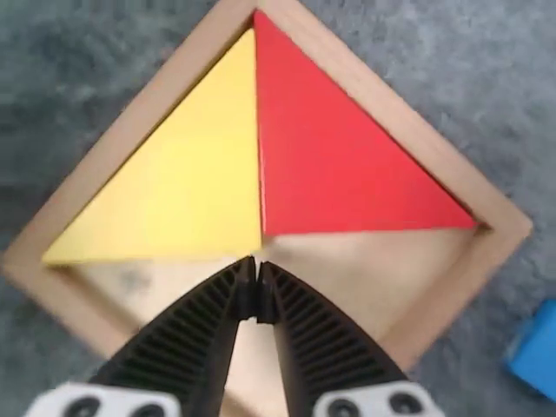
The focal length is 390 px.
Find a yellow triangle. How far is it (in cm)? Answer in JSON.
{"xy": [182, 200], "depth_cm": 12.3}
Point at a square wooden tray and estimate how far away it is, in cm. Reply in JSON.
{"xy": [404, 297], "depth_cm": 13.4}
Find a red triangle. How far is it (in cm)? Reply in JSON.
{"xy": [336, 175], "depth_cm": 12.5}
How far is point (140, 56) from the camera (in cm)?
12.7
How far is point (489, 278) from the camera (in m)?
0.136
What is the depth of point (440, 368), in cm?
13.8
